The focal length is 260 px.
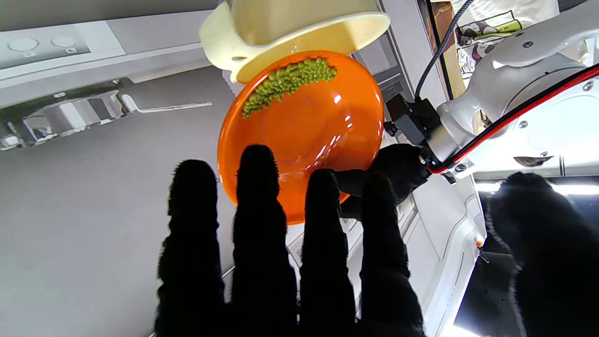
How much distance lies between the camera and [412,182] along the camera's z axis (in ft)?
0.918

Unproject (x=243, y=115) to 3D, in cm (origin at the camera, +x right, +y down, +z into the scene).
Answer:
(-5.1, -4.2, 21.2)

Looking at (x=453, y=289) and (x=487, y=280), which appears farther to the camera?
(x=487, y=280)

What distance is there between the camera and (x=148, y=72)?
0.417 metres

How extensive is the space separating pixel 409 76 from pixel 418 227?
0.644 meters

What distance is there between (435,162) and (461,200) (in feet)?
3.543

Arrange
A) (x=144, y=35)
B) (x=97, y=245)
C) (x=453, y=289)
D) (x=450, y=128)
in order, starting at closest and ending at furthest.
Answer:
1. (x=450, y=128)
2. (x=97, y=245)
3. (x=144, y=35)
4. (x=453, y=289)

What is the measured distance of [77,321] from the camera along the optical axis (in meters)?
0.316

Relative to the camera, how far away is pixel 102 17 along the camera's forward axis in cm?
38.3

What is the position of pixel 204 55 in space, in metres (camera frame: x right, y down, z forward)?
(-0.189, -0.207, 0.477)

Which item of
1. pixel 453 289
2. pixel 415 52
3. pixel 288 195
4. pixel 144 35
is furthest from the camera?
pixel 415 52

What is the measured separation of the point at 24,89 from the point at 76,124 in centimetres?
7.0

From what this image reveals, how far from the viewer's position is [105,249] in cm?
34.5

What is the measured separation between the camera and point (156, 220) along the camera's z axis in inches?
15.10

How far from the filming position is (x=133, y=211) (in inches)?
14.56

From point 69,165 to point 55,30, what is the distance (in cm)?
19.9

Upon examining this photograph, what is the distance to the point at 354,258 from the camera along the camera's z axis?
24.65 inches

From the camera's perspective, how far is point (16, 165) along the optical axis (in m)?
0.311

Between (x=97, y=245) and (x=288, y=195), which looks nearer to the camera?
(x=288, y=195)

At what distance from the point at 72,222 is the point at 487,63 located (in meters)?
0.516

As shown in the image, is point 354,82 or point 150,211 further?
point 150,211

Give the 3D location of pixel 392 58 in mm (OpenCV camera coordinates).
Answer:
(360, -444, 1054)

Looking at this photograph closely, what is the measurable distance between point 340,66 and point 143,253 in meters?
0.370
